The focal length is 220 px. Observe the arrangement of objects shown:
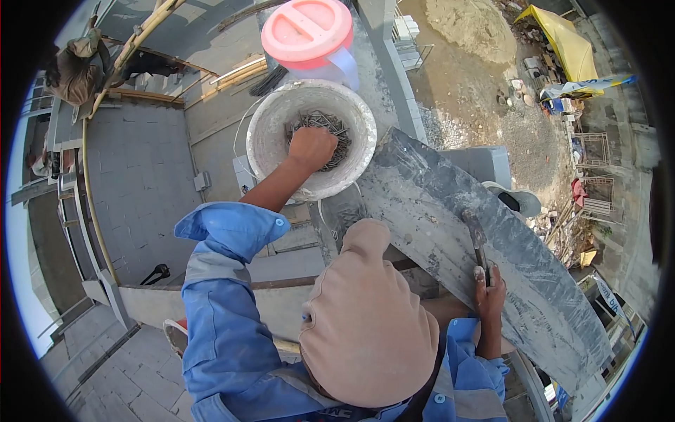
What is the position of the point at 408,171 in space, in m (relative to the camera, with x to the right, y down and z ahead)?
(0.172, -0.103, 0.488)

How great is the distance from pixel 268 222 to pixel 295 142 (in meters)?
0.17

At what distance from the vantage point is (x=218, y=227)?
291 mm

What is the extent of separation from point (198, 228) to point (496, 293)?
0.58m

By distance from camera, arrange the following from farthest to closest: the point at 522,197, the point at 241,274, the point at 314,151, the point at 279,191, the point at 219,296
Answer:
the point at 522,197 > the point at 314,151 > the point at 279,191 > the point at 241,274 > the point at 219,296

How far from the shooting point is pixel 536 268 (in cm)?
33.6

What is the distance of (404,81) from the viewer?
135.5 cm

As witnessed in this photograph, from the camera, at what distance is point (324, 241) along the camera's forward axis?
0.61 m

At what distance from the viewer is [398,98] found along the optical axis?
149.9 centimetres

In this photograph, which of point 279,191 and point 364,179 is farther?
point 364,179

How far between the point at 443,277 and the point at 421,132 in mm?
1320

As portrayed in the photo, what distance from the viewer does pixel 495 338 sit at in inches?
11.66

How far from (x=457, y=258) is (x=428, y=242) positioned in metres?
0.08

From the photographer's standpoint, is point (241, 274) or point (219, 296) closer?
point (219, 296)

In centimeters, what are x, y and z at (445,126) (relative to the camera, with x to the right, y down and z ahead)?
(268.8, -217.5, 447.7)

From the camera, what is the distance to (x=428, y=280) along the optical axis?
54.3cm

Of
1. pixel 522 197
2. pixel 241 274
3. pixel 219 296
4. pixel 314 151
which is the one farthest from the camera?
pixel 522 197

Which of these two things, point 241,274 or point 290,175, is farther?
point 290,175

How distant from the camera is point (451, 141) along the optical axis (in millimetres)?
4515

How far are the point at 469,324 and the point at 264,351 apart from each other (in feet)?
1.40

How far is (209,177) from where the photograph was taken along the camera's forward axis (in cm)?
252.9

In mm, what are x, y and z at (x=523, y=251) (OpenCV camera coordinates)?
(440, 85, 359)

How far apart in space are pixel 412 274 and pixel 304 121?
48.9cm
